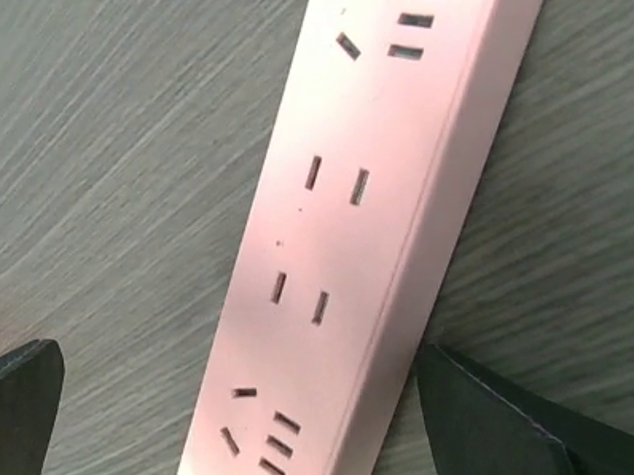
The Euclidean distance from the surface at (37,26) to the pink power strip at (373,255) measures 21 cm.
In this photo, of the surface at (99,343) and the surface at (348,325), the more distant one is the surface at (99,343).
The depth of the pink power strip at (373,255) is 13 cm.
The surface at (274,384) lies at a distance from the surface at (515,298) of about 6 cm.
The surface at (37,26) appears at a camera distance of 26 cm.
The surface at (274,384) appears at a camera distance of 14 cm.
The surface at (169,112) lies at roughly 21 cm from the camera.
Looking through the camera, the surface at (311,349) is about 14 cm away.
